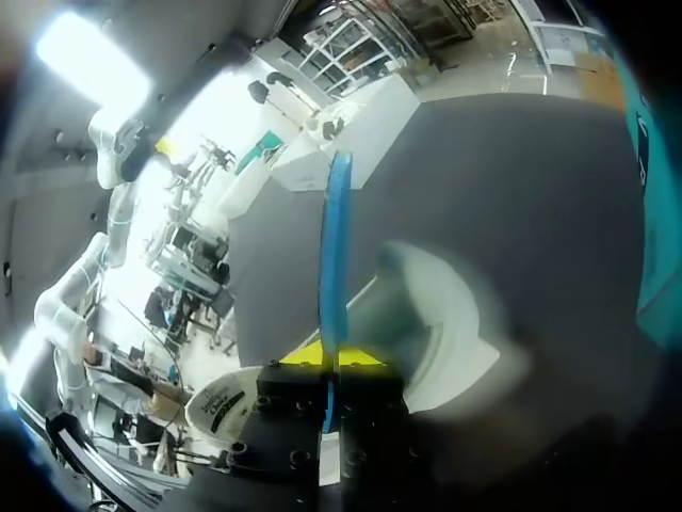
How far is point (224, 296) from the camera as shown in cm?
185.9

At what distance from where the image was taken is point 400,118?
0.389 m

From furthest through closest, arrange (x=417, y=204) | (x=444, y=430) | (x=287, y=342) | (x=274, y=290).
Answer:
(x=274, y=290), (x=287, y=342), (x=417, y=204), (x=444, y=430)

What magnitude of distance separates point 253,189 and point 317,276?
982 millimetres

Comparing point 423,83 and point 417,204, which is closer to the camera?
point 417,204

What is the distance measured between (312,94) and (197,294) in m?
4.411

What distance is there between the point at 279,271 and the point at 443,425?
39.6cm

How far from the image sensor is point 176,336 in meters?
4.114

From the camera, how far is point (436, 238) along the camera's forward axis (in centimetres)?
22.6

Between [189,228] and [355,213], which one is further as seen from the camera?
[189,228]

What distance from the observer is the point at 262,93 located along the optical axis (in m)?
3.385

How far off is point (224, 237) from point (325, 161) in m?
4.015

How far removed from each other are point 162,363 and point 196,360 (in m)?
1.707

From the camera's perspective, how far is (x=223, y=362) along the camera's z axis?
2.269m

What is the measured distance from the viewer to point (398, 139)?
0.388 meters

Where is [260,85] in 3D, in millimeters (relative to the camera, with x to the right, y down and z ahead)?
(-1450, -3399, 3294)

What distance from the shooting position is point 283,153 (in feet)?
2.112

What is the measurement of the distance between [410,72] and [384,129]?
308.7 centimetres

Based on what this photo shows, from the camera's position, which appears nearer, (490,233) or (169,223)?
(490,233)

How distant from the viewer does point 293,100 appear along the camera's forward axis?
3.772m

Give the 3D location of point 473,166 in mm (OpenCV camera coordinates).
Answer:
(176, -116, 228)

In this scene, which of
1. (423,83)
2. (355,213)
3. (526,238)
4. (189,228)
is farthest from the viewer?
(189,228)

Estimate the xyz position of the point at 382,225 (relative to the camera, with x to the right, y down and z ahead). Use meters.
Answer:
(0.065, -0.045, 0.301)
